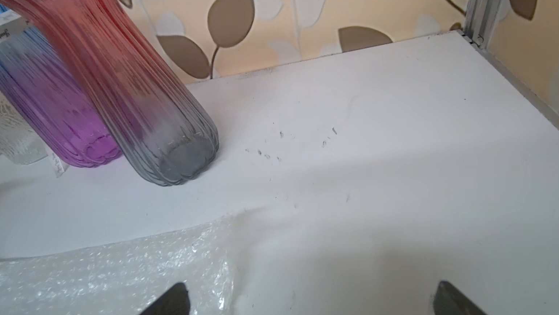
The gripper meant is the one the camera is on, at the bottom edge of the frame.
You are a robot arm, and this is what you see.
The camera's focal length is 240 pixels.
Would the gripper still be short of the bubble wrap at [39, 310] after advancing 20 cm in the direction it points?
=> No
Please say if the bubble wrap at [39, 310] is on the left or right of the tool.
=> left
